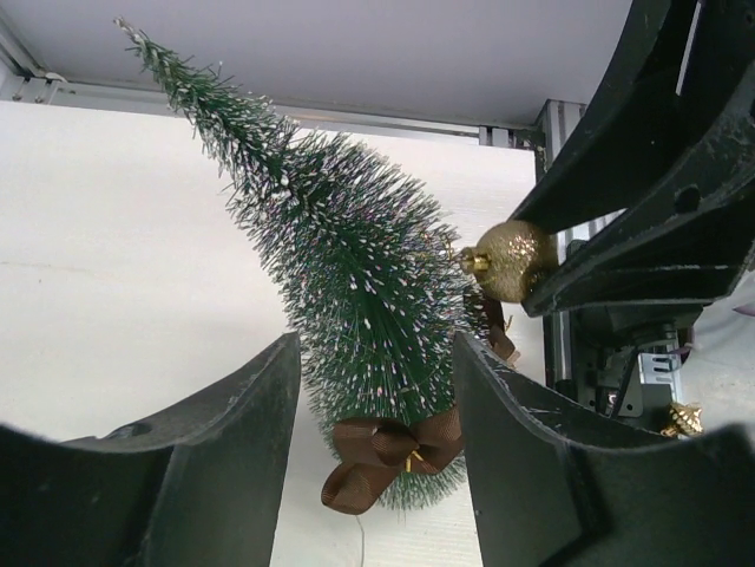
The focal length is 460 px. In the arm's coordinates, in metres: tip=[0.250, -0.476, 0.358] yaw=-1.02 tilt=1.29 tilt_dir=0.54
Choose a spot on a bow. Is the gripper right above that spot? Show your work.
Bow: pixel (379, 448)
Where the gripper would land: (373, 375)
Offset right in the picture ≈ 0.002 m
Offset up in the picture ≈ -0.028 m
Picture right, in the arm's axes = (cos(yaw), sin(yaw)) = (cos(-1.02), sin(-1.02)) = (0.523, -0.852)
Picture up, in the arm's axes = (-sin(yaw), cos(yaw)) = (0.852, 0.523)
Move = offset right × picture right + offset up × picture up = 0.002 × (0.523, -0.852) + (-0.028) × (0.852, 0.523) = (-0.023, -0.016) m
Target = tip + move = (0.250, -0.476) + (-0.023, -0.016) = (0.227, -0.492) m
Distance to move = √((-0.023)² + (-0.016)²) = 0.028 m
Lined up (within 0.02 m)? 0.028 ≥ 0.02, so no
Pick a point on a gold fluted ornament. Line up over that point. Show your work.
Gold fluted ornament: pixel (514, 254)
Where the gripper would land: (373, 375)
Offset right in the picture ≈ 0.059 m
Offset up in the picture ≈ 0.047 m
Picture right, in the arm's axes = (cos(yaw), sin(yaw)) = (cos(-1.02), sin(-1.02)) = (0.523, -0.852)
Picture up, in the arm's axes = (-sin(yaw), cos(yaw)) = (0.852, 0.523)
Move = offset right × picture right + offset up × picture up = 0.059 × (0.523, -0.852) + 0.047 × (0.852, 0.523) = (0.071, -0.026) m
Target = tip + move = (0.250, -0.476) + (0.071, -0.026) = (0.321, -0.502) m
Distance to move = √(0.071² + (-0.026)²) = 0.076 m
Lined up already (within 0.02 m)? 0.076 ≥ 0.02, so no
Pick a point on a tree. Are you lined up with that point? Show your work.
Tree: pixel (347, 233)
Where the gripper would land: (373, 375)
Offset right in the picture ≈ -0.010 m
Offset up in the picture ≈ 0.040 m
Picture right, in the arm's axes = (cos(yaw), sin(yaw)) = (cos(-1.02), sin(-1.02)) = (0.523, -0.852)
Picture up, in the arm's axes = (-sin(yaw), cos(yaw)) = (0.852, 0.523)
Move = offset right × picture right + offset up × picture up = -0.010 × (0.523, -0.852) + 0.040 × (0.852, 0.523) = (0.029, 0.029) m
Target = tip + move = (0.250, -0.476) + (0.029, 0.029) = (0.279, -0.447) m
Distance to move = √(0.029² + 0.029²) = 0.041 m
Lined up (within 0.02 m)? 0.041 ≥ 0.02, so no
